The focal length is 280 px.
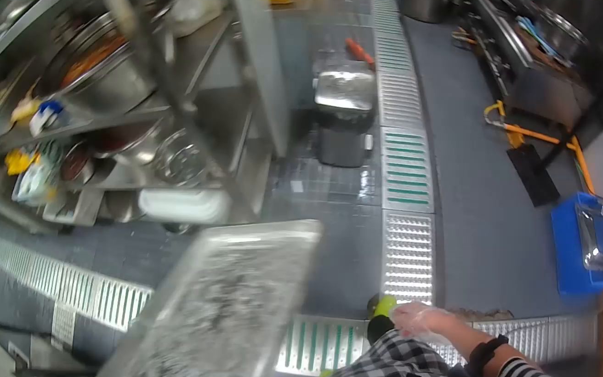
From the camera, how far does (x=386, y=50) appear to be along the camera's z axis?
1910 millimetres

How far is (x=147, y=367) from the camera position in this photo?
1.408 ft

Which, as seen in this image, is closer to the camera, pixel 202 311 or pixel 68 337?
pixel 202 311

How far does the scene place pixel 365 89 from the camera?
3.824 ft

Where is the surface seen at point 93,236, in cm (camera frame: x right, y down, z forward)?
(-135.9, 25.8, 144.8)

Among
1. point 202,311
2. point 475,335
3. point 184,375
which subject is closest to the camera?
point 475,335

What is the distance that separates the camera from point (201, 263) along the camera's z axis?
70.3 cm

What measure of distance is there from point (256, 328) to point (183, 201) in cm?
72.1

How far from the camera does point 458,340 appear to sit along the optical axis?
0.360m

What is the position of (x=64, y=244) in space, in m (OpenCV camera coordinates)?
(-1.701, 0.322, 1.459)

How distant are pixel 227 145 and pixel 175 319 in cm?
101.4

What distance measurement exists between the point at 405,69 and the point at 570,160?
1287 mm

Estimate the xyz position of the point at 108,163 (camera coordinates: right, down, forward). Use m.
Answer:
(-0.908, -0.149, 1.102)

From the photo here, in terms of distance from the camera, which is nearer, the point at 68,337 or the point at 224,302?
the point at 224,302

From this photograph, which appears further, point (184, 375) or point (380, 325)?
point (380, 325)

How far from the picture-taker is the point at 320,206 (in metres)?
1.469

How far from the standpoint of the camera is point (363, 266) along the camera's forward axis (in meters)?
1.313

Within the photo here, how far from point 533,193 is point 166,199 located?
1928 millimetres

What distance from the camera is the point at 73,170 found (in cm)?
94.9

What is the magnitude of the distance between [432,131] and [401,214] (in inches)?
23.84

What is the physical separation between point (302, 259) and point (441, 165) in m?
1.271

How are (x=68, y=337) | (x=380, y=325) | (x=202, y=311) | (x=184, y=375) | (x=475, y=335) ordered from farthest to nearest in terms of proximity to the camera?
(x=68, y=337), (x=380, y=325), (x=202, y=311), (x=184, y=375), (x=475, y=335)

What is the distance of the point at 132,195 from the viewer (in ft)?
4.858
